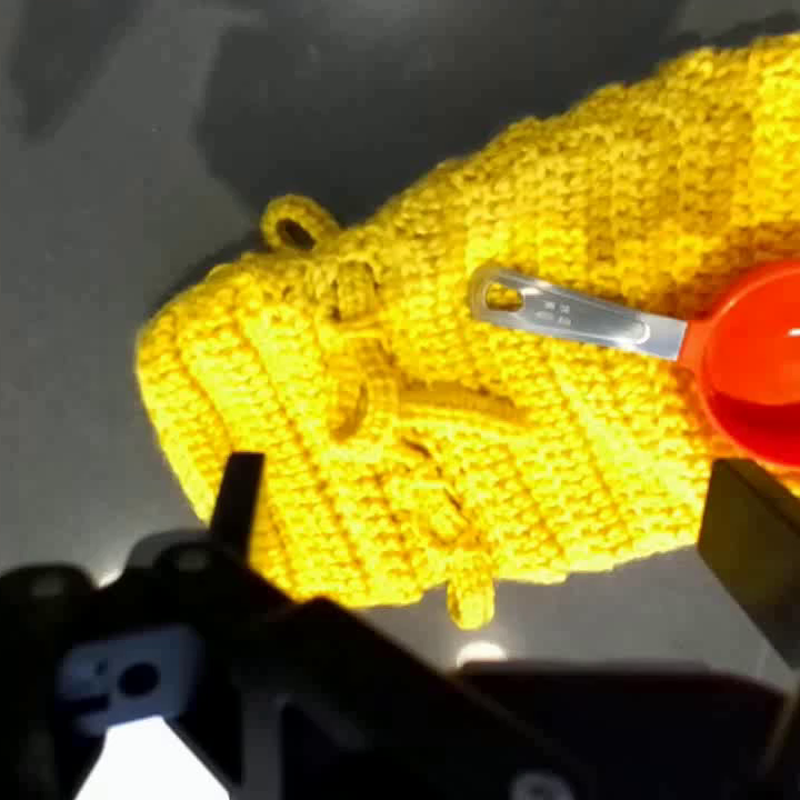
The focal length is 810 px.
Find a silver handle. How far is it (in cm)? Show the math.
Pixel: (568, 315)
Edges: (469, 288), (680, 346)
Size in pixels = √((680 − 469)² + (346 − 288)²) = 219 px
Actual size ≈ 7.1 cm
Depth = focal length × actual size ÷ size in pixels = 810 × 7.1 ÷ 219 = 26.3 cm
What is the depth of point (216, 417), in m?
0.305
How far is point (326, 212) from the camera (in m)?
0.285
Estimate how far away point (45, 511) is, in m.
0.359
